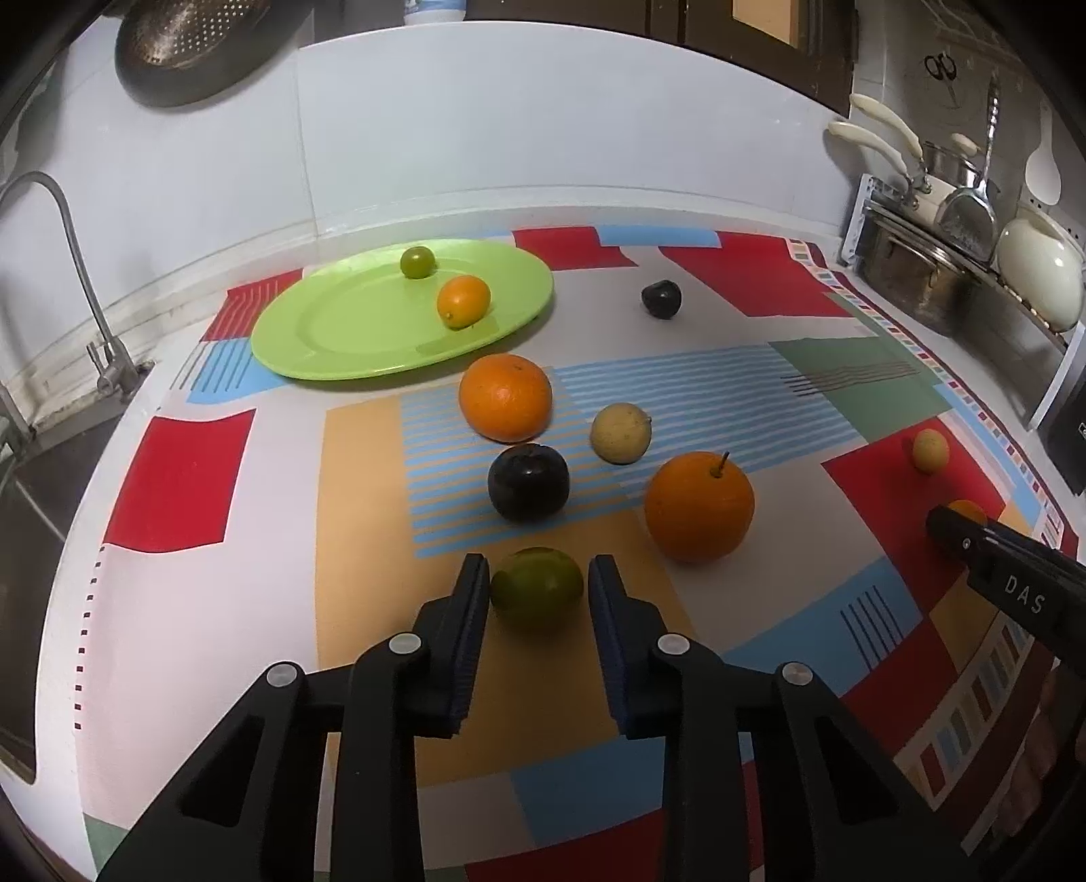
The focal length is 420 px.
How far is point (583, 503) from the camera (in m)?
0.167
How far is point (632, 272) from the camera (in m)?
0.342
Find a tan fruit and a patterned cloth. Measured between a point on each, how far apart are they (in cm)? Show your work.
Tan fruit: at (620, 432), depth ≈ 16.8 cm
Patterned cloth: at (203, 489), depth ≈ 16.3 cm
Offset in the image plane ≈ 20.7 cm
Depth offset = 16.8 - 16.3 = 0.5 cm
Distance = √(offset in the image plane² + depth offset²) = √(20.7² + 0.5²) = 20.7 cm
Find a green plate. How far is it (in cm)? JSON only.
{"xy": [326, 338], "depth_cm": 24.8}
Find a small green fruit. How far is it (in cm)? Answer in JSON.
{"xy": [416, 261], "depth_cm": 30.1}
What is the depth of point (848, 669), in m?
0.111
